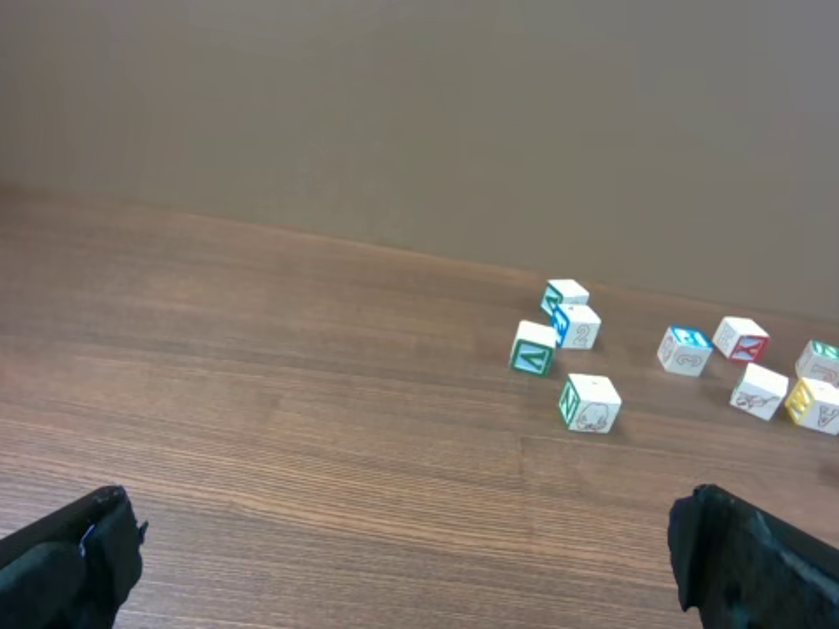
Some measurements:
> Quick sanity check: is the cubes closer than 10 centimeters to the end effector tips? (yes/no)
no
